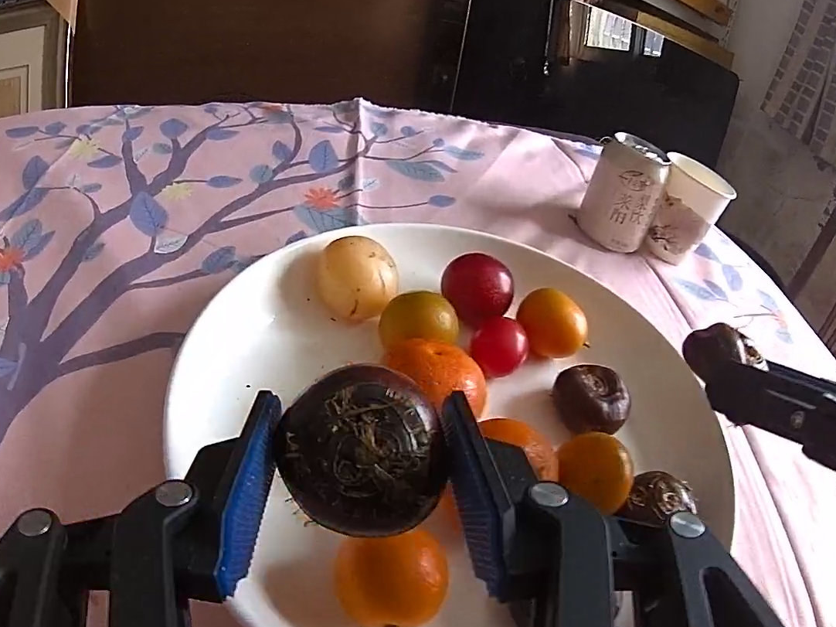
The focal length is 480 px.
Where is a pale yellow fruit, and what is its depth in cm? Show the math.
Pixel: (358, 279)
Edges: (324, 301), (389, 252)
Size in the image = √((389 − 324)² + (301 − 252)²) = 81 px
Real size ≈ 4.0 cm
Depth = focal length × real size / size in the image = 480 × 4.0 / 81 = 23.7 cm
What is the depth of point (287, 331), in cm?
22.9
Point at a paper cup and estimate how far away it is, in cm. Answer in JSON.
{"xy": [698, 195], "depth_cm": 31.8}
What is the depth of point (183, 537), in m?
0.069
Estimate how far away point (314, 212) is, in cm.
33.4
